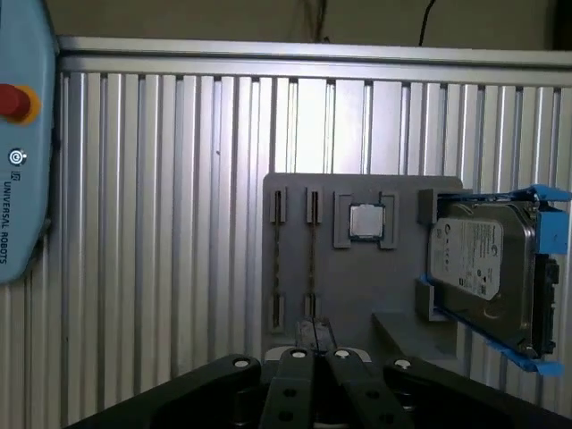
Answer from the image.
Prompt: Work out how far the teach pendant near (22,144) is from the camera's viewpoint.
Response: Approximately 333 mm.

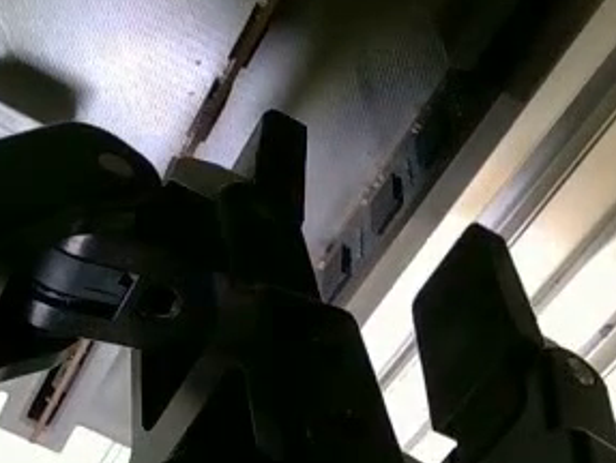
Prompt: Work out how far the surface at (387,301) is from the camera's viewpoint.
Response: Approximately 185 mm.

